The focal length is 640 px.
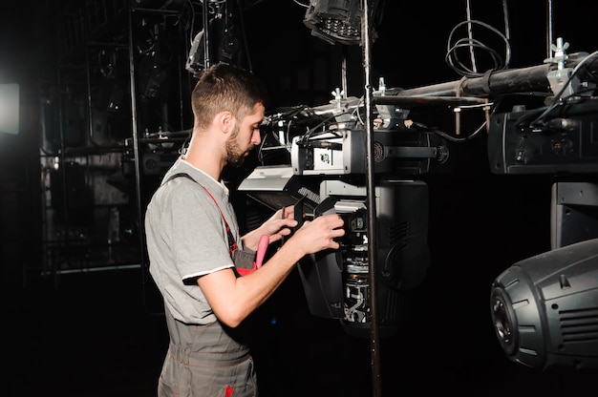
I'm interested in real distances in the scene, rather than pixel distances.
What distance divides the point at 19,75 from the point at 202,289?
6.67m

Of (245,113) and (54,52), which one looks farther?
(54,52)

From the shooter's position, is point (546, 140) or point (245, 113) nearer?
point (546, 140)

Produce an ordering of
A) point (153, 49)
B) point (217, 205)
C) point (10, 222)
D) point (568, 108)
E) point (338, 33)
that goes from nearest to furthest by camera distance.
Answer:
1. point (568, 108)
2. point (217, 205)
3. point (338, 33)
4. point (153, 49)
5. point (10, 222)

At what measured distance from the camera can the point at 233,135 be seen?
1.91 m

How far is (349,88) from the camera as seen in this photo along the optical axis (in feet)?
12.7

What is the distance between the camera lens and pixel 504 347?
57.3 inches

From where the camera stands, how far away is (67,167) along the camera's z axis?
25.5ft

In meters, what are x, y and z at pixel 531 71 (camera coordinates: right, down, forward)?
(0.69, -0.38, 1.90)

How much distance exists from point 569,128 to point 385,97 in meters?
0.48

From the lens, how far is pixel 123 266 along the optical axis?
8.32 m

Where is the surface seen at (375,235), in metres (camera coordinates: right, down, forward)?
(0.19, 0.09, 1.62)

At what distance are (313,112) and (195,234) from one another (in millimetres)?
1347

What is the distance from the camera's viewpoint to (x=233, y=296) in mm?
1661

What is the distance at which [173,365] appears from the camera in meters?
1.95

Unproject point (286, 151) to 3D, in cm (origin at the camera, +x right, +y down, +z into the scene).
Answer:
(-7, -24, 324)

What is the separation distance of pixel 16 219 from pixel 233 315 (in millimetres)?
5751

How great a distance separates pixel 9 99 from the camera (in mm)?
6418

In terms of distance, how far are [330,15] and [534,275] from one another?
134 centimetres

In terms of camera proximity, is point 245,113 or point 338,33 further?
point 338,33

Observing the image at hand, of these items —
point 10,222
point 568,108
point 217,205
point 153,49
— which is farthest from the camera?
point 10,222

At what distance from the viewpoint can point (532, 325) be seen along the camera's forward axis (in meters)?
1.35

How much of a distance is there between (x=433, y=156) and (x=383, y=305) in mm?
596
